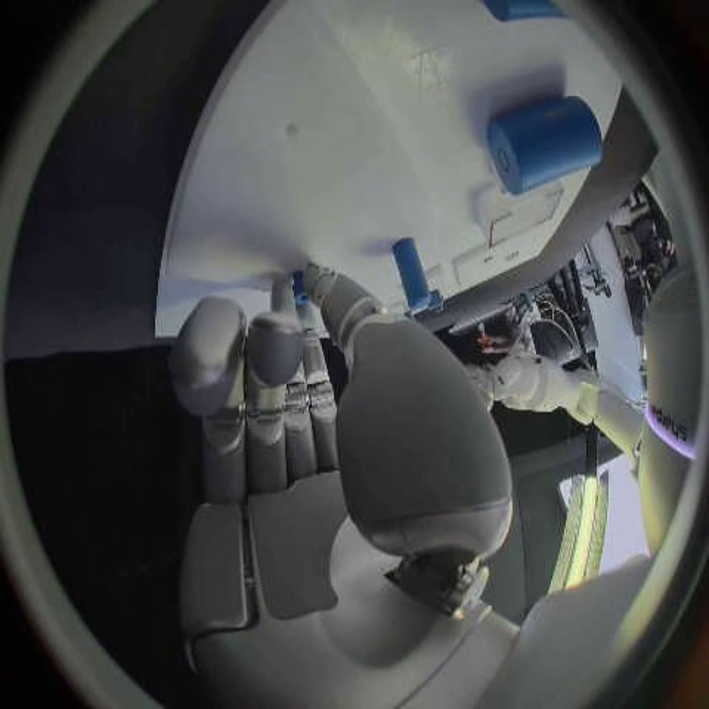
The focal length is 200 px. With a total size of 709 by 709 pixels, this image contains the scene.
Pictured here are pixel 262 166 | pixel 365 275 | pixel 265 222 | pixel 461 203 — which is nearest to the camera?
pixel 262 166

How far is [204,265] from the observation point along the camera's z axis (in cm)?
8.3

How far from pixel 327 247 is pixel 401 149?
6.1 centimetres

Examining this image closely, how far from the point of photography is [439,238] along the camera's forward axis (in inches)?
5.75

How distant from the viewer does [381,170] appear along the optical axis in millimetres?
74

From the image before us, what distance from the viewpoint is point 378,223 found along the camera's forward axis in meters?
0.106

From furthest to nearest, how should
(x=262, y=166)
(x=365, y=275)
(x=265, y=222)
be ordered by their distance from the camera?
(x=365, y=275)
(x=265, y=222)
(x=262, y=166)

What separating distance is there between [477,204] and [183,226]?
17.7 centimetres

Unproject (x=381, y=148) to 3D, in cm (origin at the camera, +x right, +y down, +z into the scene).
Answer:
(1.3, -6.6, 6.4)

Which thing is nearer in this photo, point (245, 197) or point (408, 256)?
point (245, 197)

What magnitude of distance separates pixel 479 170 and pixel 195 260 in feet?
0.535

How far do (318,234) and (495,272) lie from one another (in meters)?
0.324

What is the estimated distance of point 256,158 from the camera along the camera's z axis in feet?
0.167

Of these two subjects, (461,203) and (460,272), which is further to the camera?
(460,272)

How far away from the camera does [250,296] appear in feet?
0.433

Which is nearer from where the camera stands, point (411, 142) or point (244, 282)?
point (411, 142)

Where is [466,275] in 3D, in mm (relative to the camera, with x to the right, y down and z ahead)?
(161, -86, 243)

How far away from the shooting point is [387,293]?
8.83 inches

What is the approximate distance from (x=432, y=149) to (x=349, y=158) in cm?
4.3

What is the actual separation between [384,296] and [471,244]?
0.355 ft

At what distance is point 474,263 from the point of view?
20.2cm

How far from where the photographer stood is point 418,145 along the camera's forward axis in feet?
0.222

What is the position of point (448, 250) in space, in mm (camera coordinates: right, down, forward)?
(94, -78, 168)
